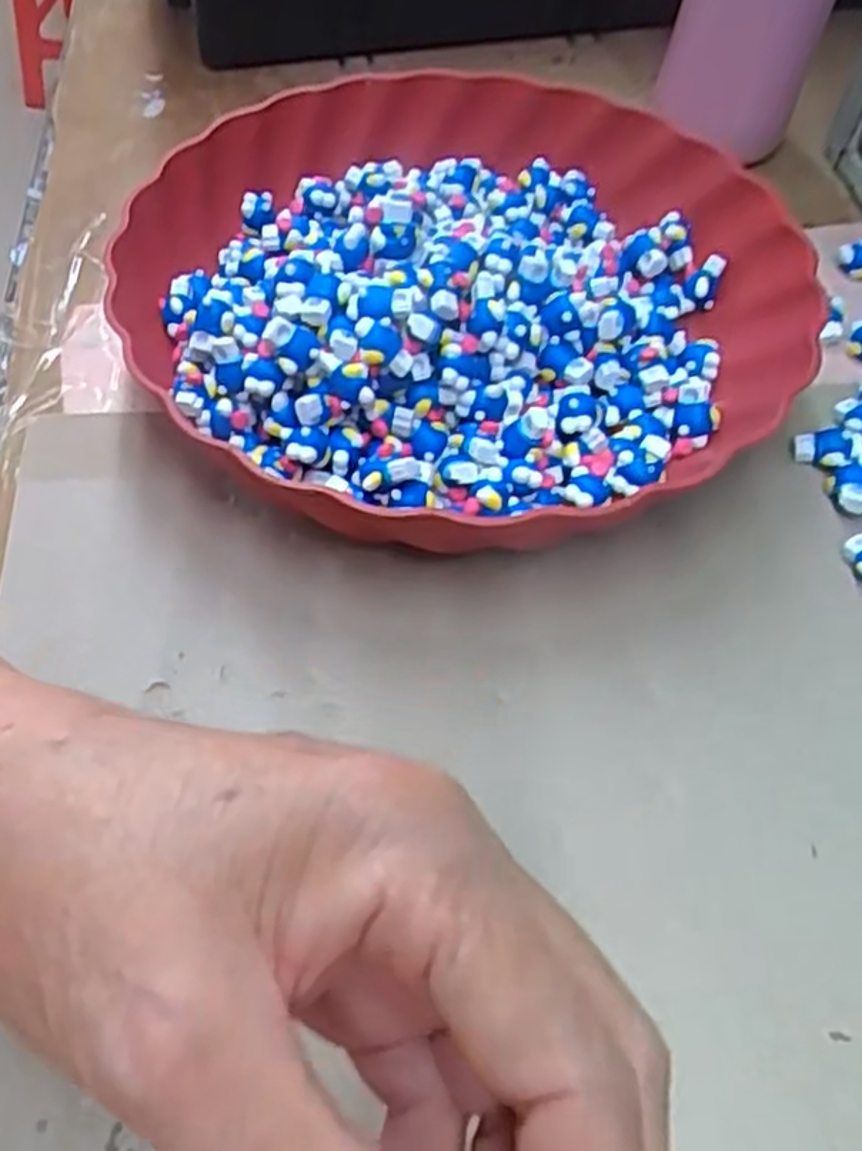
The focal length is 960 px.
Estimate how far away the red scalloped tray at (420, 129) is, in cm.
36.9
